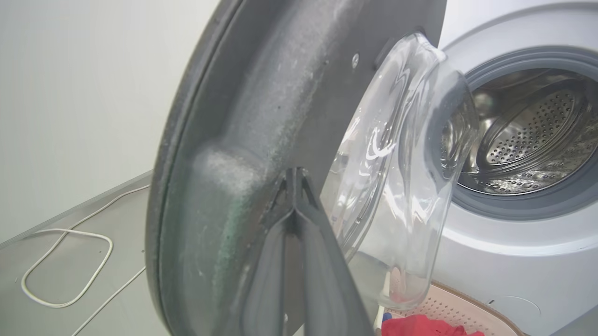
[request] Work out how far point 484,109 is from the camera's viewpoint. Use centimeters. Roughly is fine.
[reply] Roughly 71 centimeters
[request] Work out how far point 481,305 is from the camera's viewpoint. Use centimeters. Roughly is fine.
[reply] Roughly 48 centimeters
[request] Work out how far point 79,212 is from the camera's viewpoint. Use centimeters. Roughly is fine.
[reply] Roughly 75 centimeters
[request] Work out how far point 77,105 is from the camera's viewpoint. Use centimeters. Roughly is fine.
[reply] Roughly 62 centimeters
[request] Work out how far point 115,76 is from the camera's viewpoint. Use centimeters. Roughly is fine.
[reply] Roughly 65 centimeters
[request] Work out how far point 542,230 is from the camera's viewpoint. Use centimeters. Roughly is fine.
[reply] Roughly 45 centimeters
